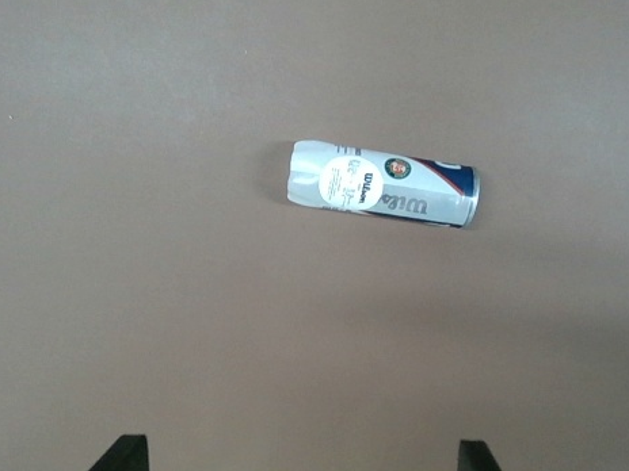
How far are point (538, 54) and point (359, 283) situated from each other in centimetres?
35.2

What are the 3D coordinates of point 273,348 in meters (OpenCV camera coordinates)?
(-0.054, 0.151, 0.692)

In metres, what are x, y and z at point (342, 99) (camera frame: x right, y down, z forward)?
(0.034, -0.162, 0.638)

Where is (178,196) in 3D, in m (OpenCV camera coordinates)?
(-0.167, -0.046, 0.658)

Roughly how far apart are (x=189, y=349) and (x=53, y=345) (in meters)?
0.176

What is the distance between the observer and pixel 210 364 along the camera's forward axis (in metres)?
0.696

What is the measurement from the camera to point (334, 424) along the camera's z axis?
71.1 centimetres

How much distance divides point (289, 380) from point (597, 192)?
18.50 inches

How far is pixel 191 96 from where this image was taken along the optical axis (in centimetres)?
63.8

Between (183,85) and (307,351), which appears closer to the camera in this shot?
(183,85)

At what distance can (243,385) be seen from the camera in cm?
70.1

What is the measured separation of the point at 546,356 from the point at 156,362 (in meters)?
0.528

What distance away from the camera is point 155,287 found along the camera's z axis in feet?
2.222

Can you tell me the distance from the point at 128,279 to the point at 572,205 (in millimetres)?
576

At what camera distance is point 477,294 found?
26.78 inches

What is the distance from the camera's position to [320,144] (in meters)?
0.601

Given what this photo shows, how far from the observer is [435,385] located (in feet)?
2.303

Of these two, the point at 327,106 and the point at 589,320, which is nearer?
the point at 327,106

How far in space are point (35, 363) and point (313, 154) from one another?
1.513ft

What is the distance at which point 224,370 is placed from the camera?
0.697 meters
